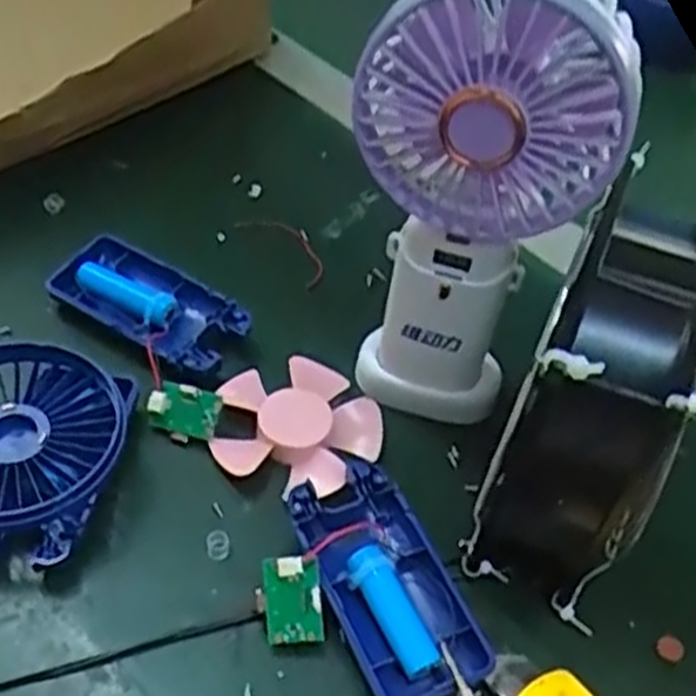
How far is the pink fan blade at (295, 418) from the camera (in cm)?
39.3
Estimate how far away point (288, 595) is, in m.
0.33
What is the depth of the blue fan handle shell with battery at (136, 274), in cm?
43.3
